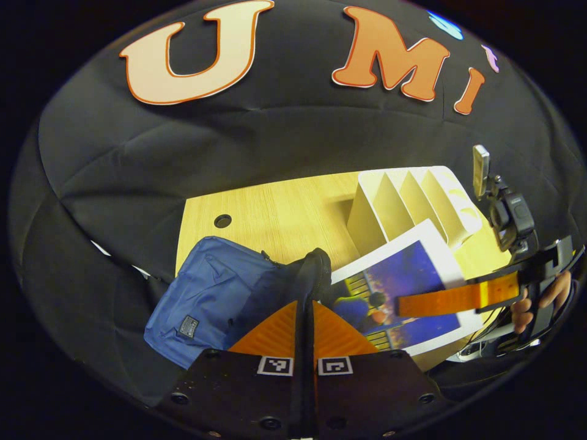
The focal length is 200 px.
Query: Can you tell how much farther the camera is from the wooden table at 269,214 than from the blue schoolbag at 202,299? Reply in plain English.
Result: The distance from the camera to the wooden table at 269,214 exceeds that to the blue schoolbag at 202,299 by 28.4 cm.
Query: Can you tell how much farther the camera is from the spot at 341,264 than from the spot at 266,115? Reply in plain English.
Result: The distance from the camera to the spot at 341,264 exceeds that to the spot at 266,115 by 7.8 cm.
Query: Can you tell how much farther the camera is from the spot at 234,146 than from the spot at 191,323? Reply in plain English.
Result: The distance from the camera to the spot at 234,146 exceeds that to the spot at 191,323 by 20.0 cm.
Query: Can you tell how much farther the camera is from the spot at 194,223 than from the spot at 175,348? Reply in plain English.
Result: The distance from the camera to the spot at 194,223 exceeds that to the spot at 175,348 by 35.3 cm.
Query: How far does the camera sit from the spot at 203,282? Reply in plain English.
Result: The spot at 203,282 lies at roughly 34.6 cm from the camera.
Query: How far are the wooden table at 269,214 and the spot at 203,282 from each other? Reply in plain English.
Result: The actual distance between the wooden table at 269,214 and the spot at 203,282 is close to 32.4 cm.
